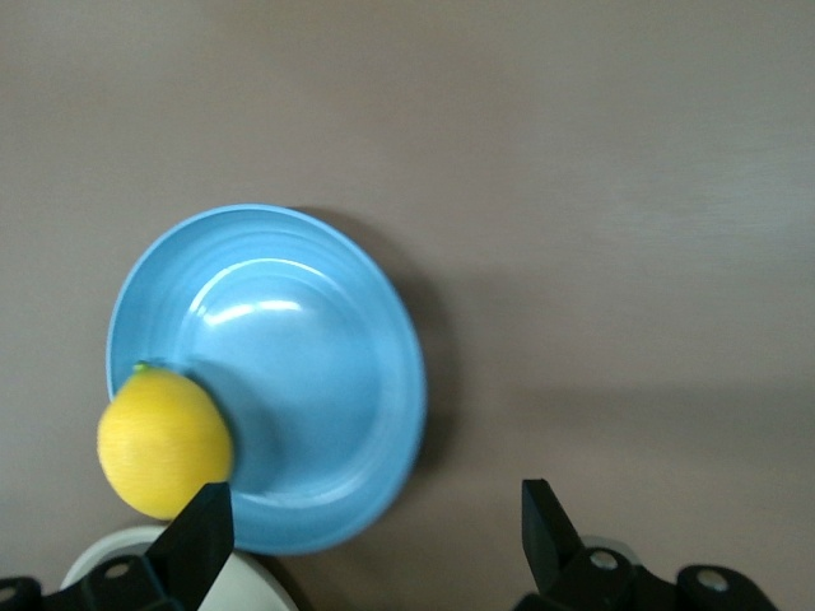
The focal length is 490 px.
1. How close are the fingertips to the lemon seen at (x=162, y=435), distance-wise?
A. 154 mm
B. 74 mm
A
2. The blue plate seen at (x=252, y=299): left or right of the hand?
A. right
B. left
B
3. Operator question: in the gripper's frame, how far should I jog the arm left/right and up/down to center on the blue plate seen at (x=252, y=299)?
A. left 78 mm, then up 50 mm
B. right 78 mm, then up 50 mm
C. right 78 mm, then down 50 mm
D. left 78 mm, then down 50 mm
A
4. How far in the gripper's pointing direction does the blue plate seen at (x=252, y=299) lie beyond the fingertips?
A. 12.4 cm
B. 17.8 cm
A
